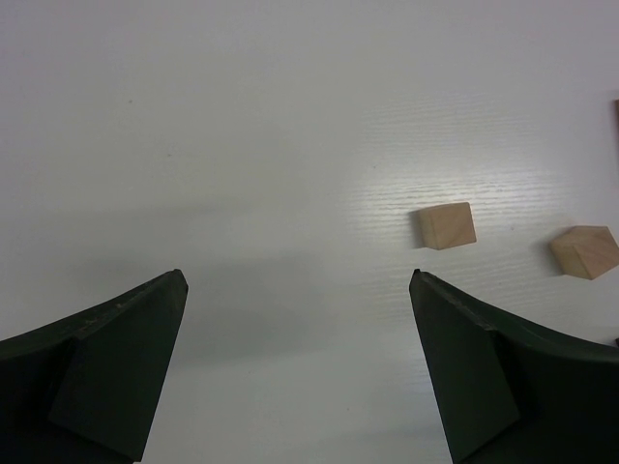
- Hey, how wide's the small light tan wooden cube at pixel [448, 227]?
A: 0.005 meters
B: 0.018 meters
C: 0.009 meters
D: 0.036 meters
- D
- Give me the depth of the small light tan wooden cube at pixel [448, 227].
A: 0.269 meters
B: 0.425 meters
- A
